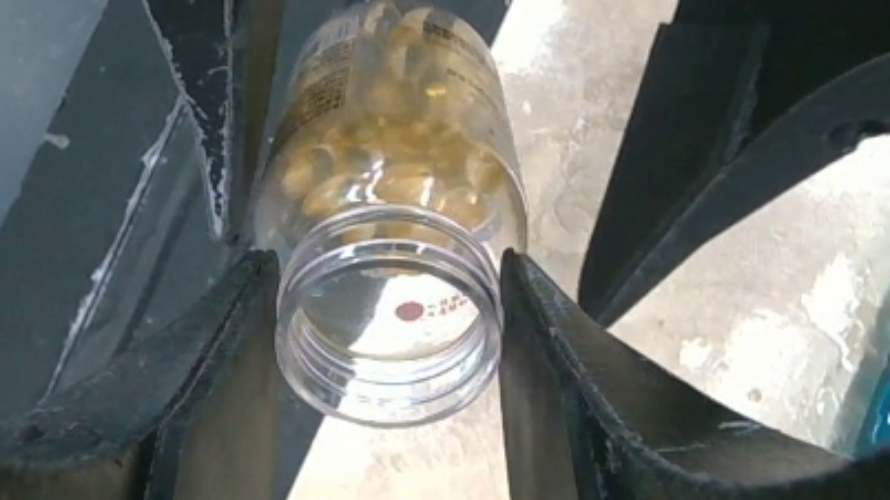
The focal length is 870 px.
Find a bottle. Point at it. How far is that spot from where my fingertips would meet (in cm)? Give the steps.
Where the fingertips would meet: at (392, 273), depth ≈ 14.9 cm
Bottle: at (390, 204), depth ≈ 14.2 cm
Forward = object depth - fingertip depth = 14.2 - 14.9 = -0.7 cm
Right of the fingertips ≈ 0.0 cm
Down from the fingertips ≈ -1.2 cm
Straight-line distance = √(forward² + right² + down²) = √((-0.7)² + 0.0² + (-1.2)²) = 1.4 cm
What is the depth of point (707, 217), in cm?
15.6
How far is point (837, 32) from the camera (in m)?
0.124
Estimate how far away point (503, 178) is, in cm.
15.8
